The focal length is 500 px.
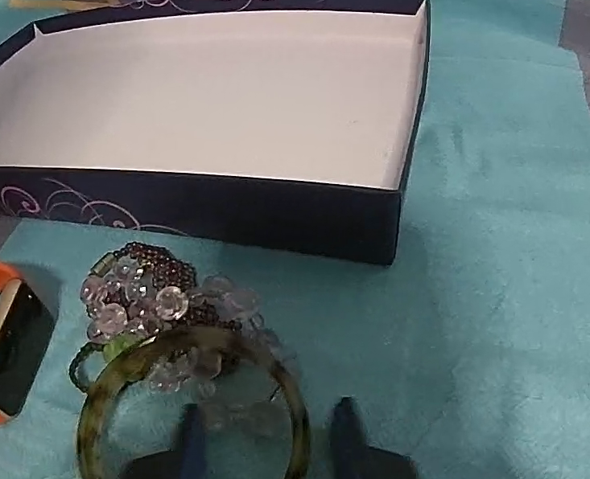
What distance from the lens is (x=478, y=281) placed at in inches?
6.03

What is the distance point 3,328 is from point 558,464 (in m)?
0.17

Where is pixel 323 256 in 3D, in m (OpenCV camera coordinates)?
(0.009, 0.006, 0.166)

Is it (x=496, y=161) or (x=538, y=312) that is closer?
(x=538, y=312)

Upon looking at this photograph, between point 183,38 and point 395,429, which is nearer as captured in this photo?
point 395,429

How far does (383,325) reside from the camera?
0.14 metres

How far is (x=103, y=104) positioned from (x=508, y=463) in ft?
0.86

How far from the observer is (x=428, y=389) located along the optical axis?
0.422 ft

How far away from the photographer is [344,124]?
0.720 feet

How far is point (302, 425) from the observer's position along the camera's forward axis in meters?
0.12

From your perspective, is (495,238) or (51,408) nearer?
(51,408)

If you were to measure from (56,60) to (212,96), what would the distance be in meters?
0.16

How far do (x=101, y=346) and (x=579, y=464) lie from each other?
0.14 meters

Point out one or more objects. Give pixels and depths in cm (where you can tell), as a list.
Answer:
- watch [13, 344]: 13.3 cm
- box [134, 203]: 17.2 cm
- green mottled bangle [101, 408]

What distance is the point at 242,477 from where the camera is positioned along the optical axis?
4.55 inches

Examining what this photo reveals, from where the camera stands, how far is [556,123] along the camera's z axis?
21.1 centimetres

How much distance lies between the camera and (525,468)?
10.9 cm

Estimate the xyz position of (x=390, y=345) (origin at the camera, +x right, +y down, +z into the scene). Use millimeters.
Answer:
(28, 31, 140)
